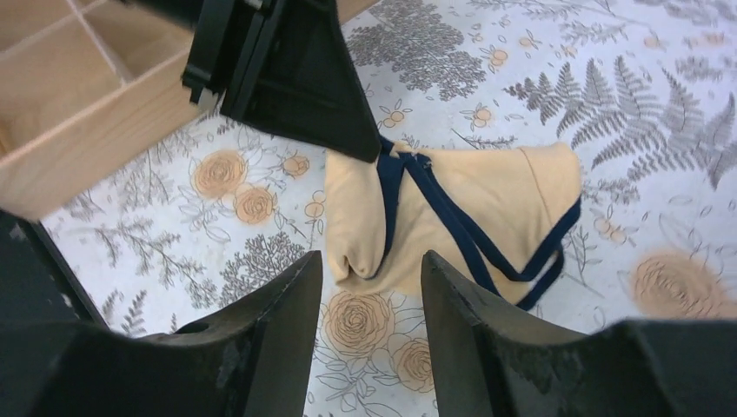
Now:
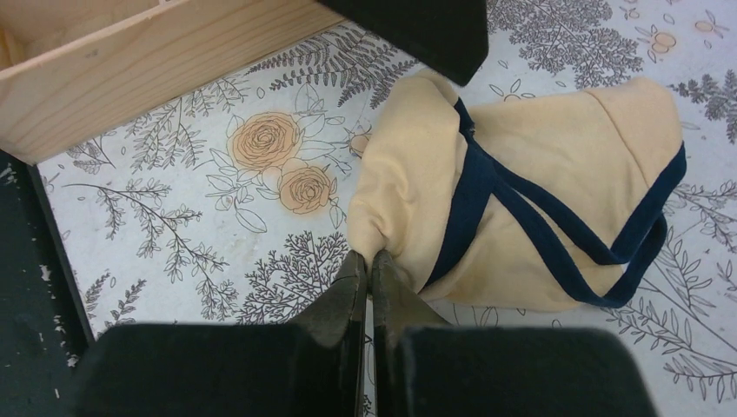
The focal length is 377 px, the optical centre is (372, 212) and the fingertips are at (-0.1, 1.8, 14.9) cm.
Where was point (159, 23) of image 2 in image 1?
[123, 101]
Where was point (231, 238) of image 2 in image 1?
[205, 249]
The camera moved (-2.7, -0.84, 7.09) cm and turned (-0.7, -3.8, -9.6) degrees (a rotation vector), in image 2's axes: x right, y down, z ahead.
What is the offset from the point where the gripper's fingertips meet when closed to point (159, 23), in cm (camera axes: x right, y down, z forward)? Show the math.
Match in image 1: (123, 101)
Lens distortion: small
With the camera's turn undone = (123, 101) rotated by (0.7, 3.8, 9.6) degrees = (178, 64)
Shift in y = 64 - 23 = 41 px
Pixels from centre = 64 - 212 = -148 px
Depth = (focal length · move down - pixels from centre · move ahead) / shift = (377 · (-0.84) - (-148) · 7.09) / 41 = (-316.68 - (-1049.32)) / 41 = 732.64 / 41 = 17.9 cm
Right of the camera ≈ -10.2 cm
Down from the camera ≈ -9.1 cm
From the fingertips = (right, down, depth) - fingertips = (-10.2, -9.1, 17.9) - (-0.1, 1.8, 14.9) = (-10.1, -10.9, 3.0) cm
Would the fingertips close on that exact spot? no
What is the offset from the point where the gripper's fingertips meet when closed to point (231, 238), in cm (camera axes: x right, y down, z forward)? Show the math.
Match in image 1: (205, 249)
Lens distortion: small
With the camera's turn undone = (205, 249) rotated by (0.7, 3.8, 9.6) degrees = (231, 218)
Shift in y = 218 - 238 = -20 px
Pixels from centre = 218 - 212 = 6 px
Depth = (focal length · move down - pixels from centre · move ahead) / shift = (377 · (-0.84) - 6 · 7.09) / (-20) = (-316.68 - 42.54) / (-20) = -359.22 / (-20) = 18.0 cm
Right of the camera = (x - centre x) · depth / focal length = (231 - 372) · 18.0 / 377 = -6.7 cm
Down from the camera = (y - centre y) · depth / focal length = (238 - 212) · 18.0 / 377 = 1.2 cm
From the fingertips = (right, down, depth) - fingertips = (-6.7, 1.2, 18.0) - (-0.1, 1.8, 14.9) = (-6.6, -0.6, 3.1) cm
Would the fingertips close on that exact spot? no
